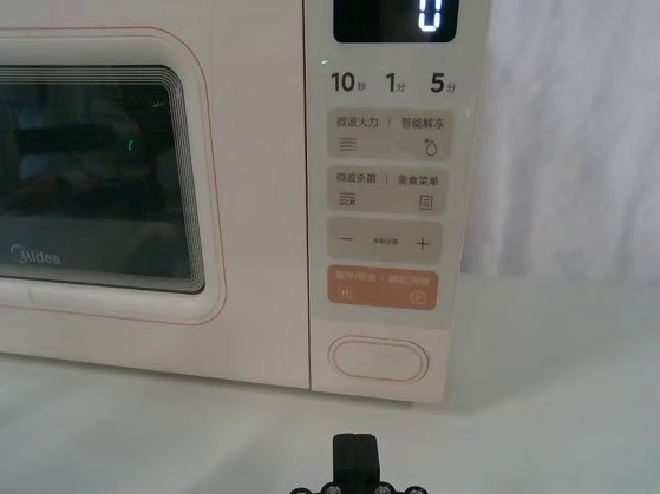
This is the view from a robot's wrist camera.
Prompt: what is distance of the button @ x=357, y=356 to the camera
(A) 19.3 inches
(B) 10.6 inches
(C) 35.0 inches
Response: (B)

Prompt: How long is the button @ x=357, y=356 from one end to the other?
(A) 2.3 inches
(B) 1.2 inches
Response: (A)

